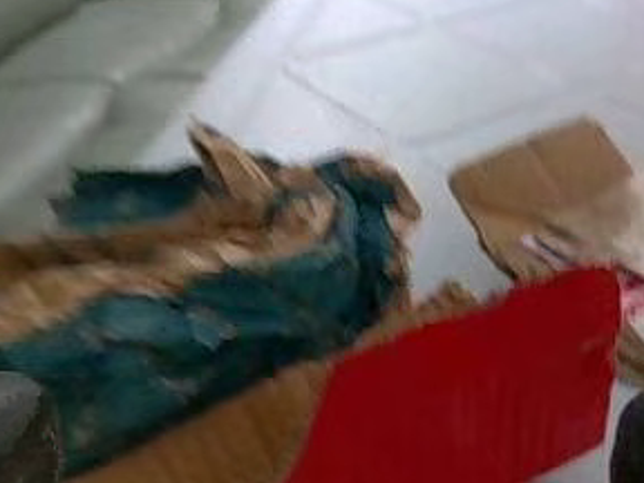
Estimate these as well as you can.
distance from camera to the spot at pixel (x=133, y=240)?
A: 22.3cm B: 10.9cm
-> A
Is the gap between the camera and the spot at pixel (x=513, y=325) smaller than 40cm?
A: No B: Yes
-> B
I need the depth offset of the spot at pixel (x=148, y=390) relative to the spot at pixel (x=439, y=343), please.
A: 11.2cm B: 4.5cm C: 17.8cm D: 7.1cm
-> B
